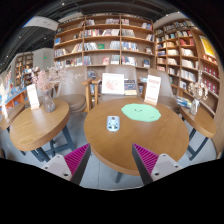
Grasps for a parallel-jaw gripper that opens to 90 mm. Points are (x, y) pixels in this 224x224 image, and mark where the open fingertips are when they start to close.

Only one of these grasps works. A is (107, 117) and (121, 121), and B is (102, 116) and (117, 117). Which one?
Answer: A

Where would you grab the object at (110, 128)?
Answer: [[104, 123], [121, 124]]

